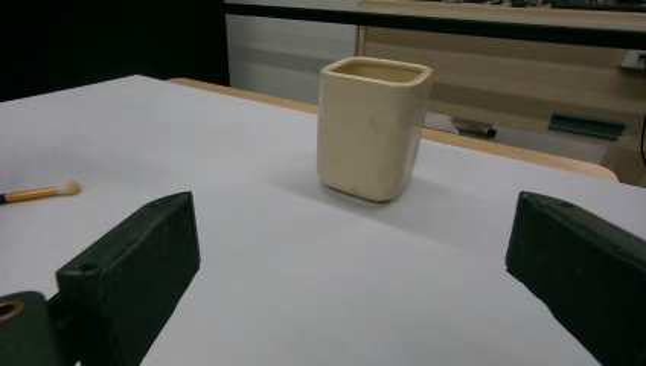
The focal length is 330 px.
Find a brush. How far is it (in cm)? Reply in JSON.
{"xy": [41, 191], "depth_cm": 28.4}
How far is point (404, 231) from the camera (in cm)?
26.5
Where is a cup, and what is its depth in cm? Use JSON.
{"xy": [374, 127], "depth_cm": 25.6}
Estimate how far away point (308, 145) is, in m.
0.398
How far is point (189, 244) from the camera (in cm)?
8.5
